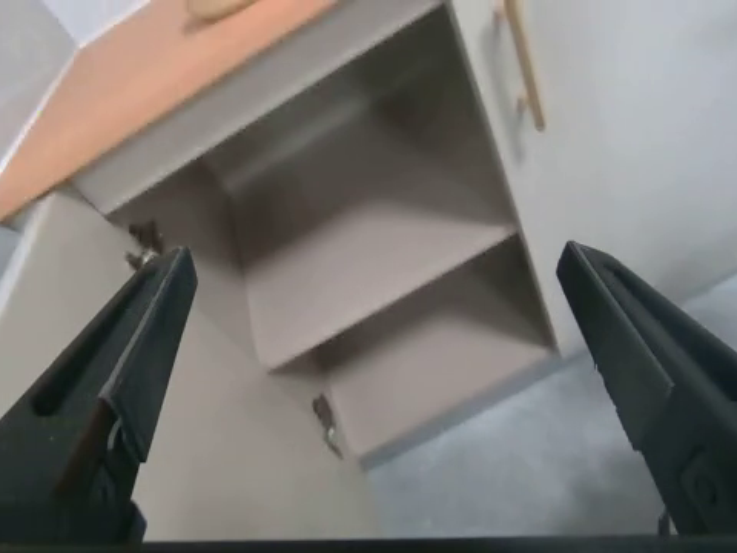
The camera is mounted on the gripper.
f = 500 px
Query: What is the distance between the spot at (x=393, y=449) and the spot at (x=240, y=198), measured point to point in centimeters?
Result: It comes to 55.2 cm.
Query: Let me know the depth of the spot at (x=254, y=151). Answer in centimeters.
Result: Estimated at 97.5 cm.
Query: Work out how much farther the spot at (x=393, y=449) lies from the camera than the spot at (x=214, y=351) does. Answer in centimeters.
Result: Looks like 30.8 cm.
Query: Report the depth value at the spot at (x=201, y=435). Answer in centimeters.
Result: 42.5 cm.
